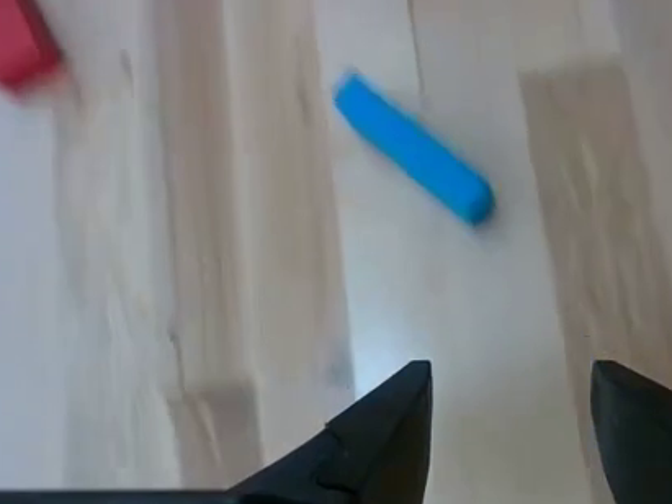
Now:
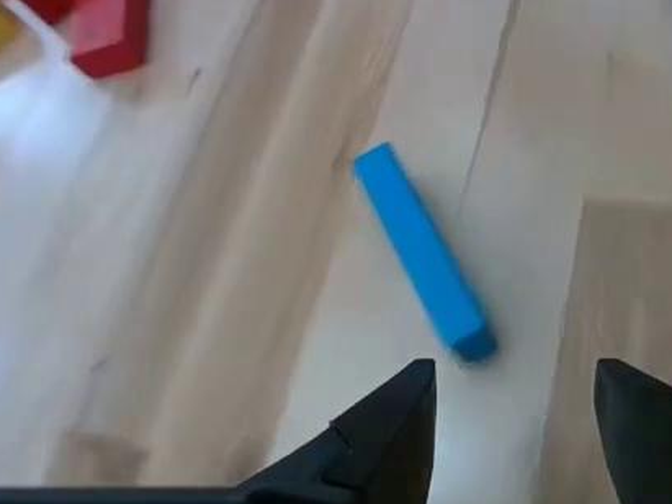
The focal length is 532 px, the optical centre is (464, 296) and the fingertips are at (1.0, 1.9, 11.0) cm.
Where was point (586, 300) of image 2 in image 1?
[547, 154]
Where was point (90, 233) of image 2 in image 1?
[102, 230]
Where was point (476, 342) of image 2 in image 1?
[480, 205]
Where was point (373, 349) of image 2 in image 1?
[400, 246]
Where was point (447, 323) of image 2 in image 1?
[453, 197]
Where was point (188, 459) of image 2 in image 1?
[291, 382]
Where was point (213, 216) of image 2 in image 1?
[212, 181]
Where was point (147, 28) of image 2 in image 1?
[48, 26]
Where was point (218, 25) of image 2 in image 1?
[121, 3]
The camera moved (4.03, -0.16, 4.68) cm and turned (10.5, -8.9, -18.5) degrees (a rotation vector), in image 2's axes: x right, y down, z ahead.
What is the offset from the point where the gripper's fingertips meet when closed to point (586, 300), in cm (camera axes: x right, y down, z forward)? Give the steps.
Same point in image 1: (547, 154)
Lens distortion: small
Without the rotation = (547, 154) rotated by (-10.5, 8.9, 18.5) degrees = (656, 297)
Shift in x = 656 − 586 = 70 px
Pixels from centre = 656 − 464 = 192 px
Depth = (focal length × move right − pixels from centre × move ahead) ÷ shift = (532 × 4.03 − 192 × 4.68) ÷ 70 = (2143.96 − 898.56) ÷ 70 = 1245.4 ÷ 70 = 17.8 cm
Right of the camera = (x − centre x) × depth ÷ focal length = (586 − 464) × 17.8 ÷ 532 = 4.1 cm
Down from the camera = (y − centre y) × depth ÷ focal length = (300 − 296) × 17.8 ÷ 532 = 0.1 cm
Offset = (right, down, depth) − fingertips = (4.1, 0.1, 17.8) − (1.0, 1.9, 11.0) = (3.1, -1.8, 6.8) cm
Between the fingers? no
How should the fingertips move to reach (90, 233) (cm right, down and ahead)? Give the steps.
Same point in image 1: (102, 230)
Lens distortion: small
Without the rotation = (102, 230) rotated by (-10.5, 8.9, 18.5) degrees = (237, 240)
Shift in x = 237 − 90 = 147 px
Pixels from centre = 237 − 464 = -227 px
Depth = (focal length × move right − pixels from centre × move ahead) ÷ shift = (532 × 4.03 − (-227) × 4.68) ÷ 147 = (2143.96 − (-1062.36)) ÷ 147 = 3206.32 ÷ 147 = 21.8 cm
Right of the camera ≈ -15.5 cm
Down from the camera ≈ -2.6 cm
Offset = (right, down, depth) − fingertips = (-15.5, -2.6, 21.8) − (1.0, 1.9, 11.0) = (-16.5, -4.5, 10.8) cm
Between the fingers? no
